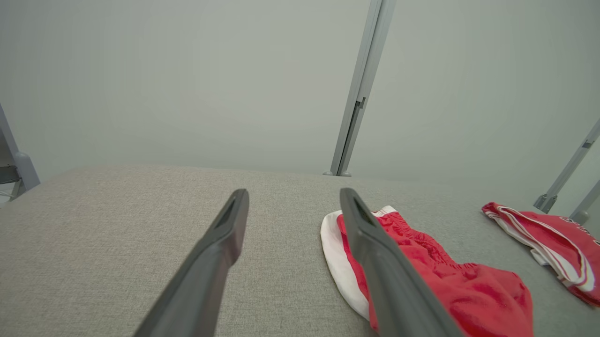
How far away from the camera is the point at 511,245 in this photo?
0.353m

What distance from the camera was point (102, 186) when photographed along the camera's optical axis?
1.155 ft

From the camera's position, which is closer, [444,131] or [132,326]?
[132,326]

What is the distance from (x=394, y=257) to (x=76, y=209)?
40.2 cm

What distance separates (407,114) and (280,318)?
2.404 ft

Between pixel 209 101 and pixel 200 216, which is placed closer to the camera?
pixel 200 216

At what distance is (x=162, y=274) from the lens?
230 millimetres

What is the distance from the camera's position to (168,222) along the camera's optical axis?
293 millimetres

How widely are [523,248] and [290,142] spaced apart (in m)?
0.589

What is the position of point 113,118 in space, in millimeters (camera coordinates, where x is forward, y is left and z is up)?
(622, 517, 169)

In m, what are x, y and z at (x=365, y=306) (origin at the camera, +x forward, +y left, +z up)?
(0.222, -0.064, -0.125)

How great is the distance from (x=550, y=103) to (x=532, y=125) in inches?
3.43

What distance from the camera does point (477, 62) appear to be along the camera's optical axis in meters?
0.682

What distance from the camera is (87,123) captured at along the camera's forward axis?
61.8 centimetres

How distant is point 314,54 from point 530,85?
744 mm

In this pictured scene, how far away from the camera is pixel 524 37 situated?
65.6 cm

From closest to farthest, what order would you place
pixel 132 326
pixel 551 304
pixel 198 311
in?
pixel 198 311, pixel 132 326, pixel 551 304

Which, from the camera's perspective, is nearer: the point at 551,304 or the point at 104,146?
the point at 551,304

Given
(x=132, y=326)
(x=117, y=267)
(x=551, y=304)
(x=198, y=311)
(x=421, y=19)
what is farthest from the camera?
(x=421, y=19)

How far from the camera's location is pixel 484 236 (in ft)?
1.194

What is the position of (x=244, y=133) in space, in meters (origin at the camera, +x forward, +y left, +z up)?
(0.698, 0.166, 0.138)

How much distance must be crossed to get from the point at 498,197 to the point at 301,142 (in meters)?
0.543

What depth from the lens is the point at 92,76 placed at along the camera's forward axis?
1.853 feet
